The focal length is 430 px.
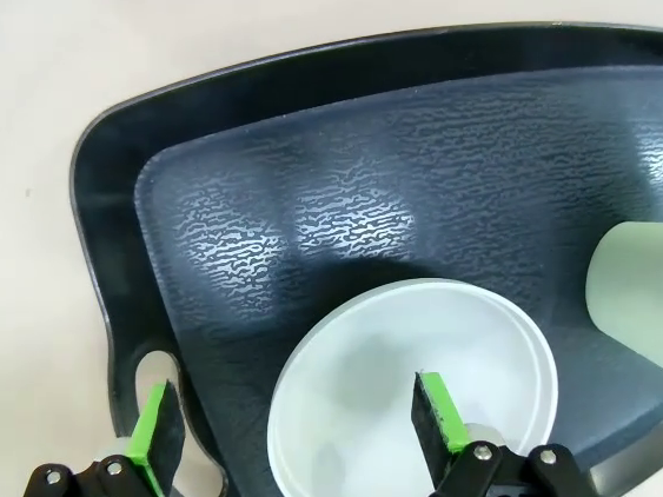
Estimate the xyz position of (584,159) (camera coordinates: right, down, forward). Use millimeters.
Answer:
(135, -49, 198)

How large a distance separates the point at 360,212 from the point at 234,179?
5.6 centimetres

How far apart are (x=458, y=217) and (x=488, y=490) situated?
0.130 metres

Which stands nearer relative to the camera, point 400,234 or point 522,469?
point 522,469

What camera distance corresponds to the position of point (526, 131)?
19.2 cm

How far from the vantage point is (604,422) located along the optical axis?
22.1 cm

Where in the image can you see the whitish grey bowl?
[365, 389]

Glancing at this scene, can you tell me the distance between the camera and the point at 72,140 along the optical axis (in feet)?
0.557

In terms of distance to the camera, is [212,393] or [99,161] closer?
[99,161]

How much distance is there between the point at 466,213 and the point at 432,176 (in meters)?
0.024

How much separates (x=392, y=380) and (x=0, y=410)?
21.7cm

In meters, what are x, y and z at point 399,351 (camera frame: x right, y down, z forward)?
(0.028, 0.042, 0.172)

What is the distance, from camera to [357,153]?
18.4 centimetres

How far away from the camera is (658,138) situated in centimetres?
20.3

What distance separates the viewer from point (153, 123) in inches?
6.16

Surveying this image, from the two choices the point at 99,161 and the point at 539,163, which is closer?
the point at 99,161

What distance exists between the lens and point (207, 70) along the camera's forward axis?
0.573 feet

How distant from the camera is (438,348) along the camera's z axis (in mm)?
172
